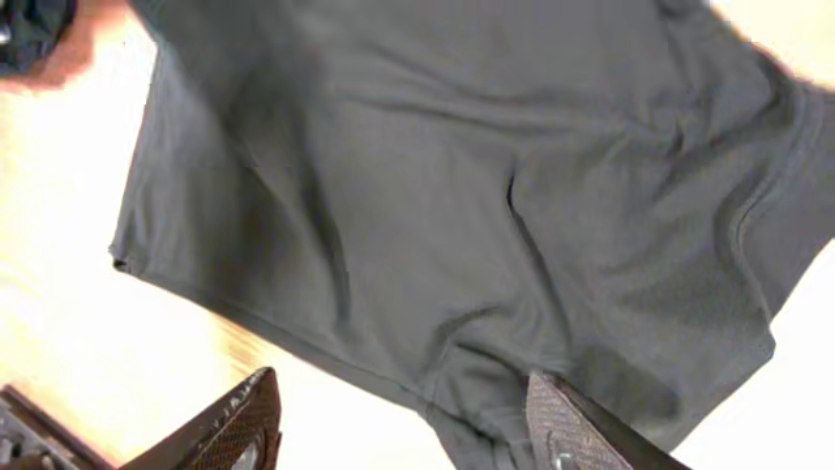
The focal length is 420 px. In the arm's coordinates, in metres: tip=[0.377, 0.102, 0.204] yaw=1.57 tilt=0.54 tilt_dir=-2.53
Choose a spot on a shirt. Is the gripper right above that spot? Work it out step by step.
Shirt: at (455, 170)
Where the gripper would land: (513, 287)
Offset right in the image ≈ -0.042 m
Offset up in the image ≈ 0.084 m
Image right, in the arm's axes = (cos(yaw), sin(yaw)) = (cos(1.57), sin(1.57)) = (0.001, 1.000)
Image up, in the arm's axes = (-sin(yaw), cos(yaw)) = (-1.000, 0.001)
Move = offset right × image right + offset up × image up = -0.042 × (0.001, 1.000) + 0.084 × (-1.000, 0.001) = (-0.084, -0.042) m
Target = tip + move = (0.377, 0.102) + (-0.084, -0.042) = (0.293, 0.060) m
Length of the move = √((-0.084)² + (-0.042)²) = 0.094 m
Lined up (within 0.02 m)? 0.094 ≥ 0.02, so no
